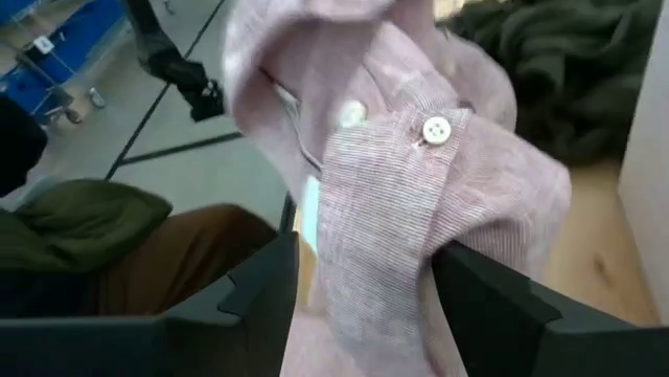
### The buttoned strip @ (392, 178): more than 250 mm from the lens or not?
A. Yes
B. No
B

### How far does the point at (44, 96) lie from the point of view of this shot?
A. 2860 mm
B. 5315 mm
A

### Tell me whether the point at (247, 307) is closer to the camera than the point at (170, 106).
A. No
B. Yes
B

